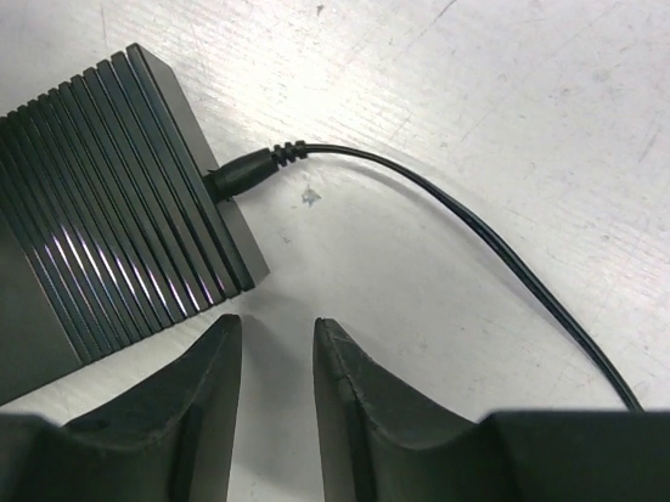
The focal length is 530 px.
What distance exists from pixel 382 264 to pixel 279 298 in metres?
0.032

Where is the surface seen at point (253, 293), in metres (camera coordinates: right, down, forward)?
(-0.024, 0.013, 0.155)

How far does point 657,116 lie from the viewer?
15.4 centimetres

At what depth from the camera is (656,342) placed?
16.1 centimetres

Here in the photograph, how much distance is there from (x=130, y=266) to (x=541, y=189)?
0.114m

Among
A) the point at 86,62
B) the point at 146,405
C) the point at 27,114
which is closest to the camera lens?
the point at 146,405

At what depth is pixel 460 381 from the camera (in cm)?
16.0

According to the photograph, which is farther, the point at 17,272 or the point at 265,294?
the point at 265,294

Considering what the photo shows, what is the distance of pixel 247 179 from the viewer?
135 millimetres

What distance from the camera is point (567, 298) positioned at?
158 mm

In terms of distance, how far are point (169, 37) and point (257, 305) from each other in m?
0.081

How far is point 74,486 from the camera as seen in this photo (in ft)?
0.126

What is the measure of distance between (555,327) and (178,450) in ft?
0.418

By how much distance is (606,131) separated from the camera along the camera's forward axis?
15.4 centimetres

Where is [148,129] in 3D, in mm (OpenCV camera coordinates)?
(-44, -29, 122)

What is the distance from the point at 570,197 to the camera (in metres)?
0.156

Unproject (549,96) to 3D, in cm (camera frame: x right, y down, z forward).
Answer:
(5.9, -4.3, 15.3)

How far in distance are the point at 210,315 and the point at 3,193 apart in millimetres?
64

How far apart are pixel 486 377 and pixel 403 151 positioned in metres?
0.071

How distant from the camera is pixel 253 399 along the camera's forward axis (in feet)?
0.518

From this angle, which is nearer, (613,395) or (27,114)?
(27,114)

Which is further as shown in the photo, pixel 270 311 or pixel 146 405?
pixel 270 311

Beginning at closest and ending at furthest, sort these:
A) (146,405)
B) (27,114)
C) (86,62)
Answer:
1. (146,405)
2. (27,114)
3. (86,62)
